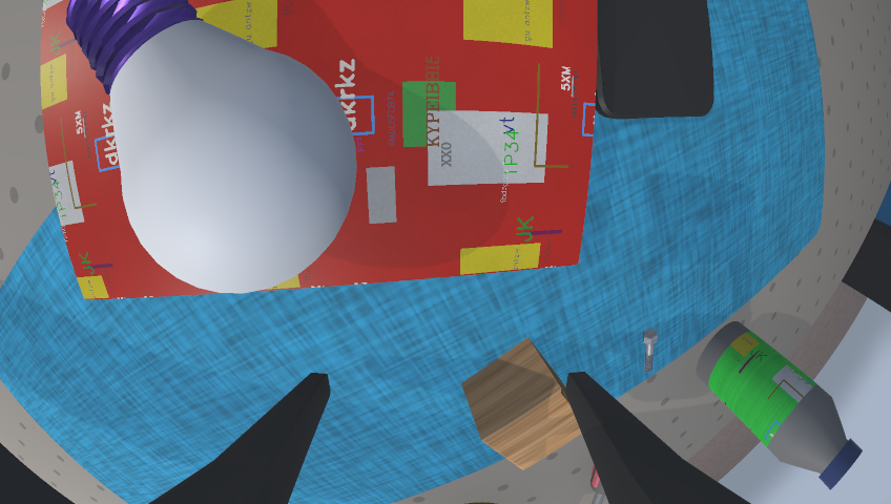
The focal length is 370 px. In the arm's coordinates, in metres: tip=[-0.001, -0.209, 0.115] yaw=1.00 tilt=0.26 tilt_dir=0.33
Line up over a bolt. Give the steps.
Bolt: pixel (649, 339)
Spot straight below the gripper: (435, 344)
Gap right in the picture: about 0.114 m
Gap up in the picture: about -0.015 m
Picture right, in the arm's axes = (cos(yaw), sin(yaw)) = (cos(1.00), sin(1.00)) = (0.540, 0.841)
Picture up, in the arm's axes = (-sin(yaw), cos(yaw)) = (-0.841, 0.540)
Move = gap right * picture right + gap up * picture up = 0.114 * (0.540, 0.841) + (-0.015) * (-0.841, 0.540) = (0.074, 0.088) m
Goal = tip + move = (-0.001, -0.209) + (0.074, 0.088) = (0.073, -0.121) m
Length of the move = sqrt(0.074^2 + 0.088^2) = 0.115 m
Already lined up (within 0.02 m)? 0.115 >= 0.02, so no
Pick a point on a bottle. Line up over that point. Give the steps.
Bottle: pixel (778, 402)
Spot straight below the gripper: (435, 344)
Gap right in the picture: about 0.191 m
Gap up in the picture: about -0.042 m
Picture right, in the arm's axes = (cos(yaw), sin(yaw)) = (cos(1.00), sin(1.00)) = (0.540, 0.841)
Picture up, in the arm's axes = (-sin(yaw), cos(yaw)) = (-0.841, 0.540)
Move = gap right * picture right + gap up * picture up = 0.191 * (0.540, 0.841) + (-0.042) * (-0.841, 0.540) = (0.138, 0.138) m
Goal = tip + move = (-0.001, -0.209) + (0.138, 0.138) = (0.137, -0.071) m
Length of the move = sqrt(0.138^2 + 0.138^2) = 0.195 m
Already lined up (within 0.02 m)? 0.195 >= 0.02, so no
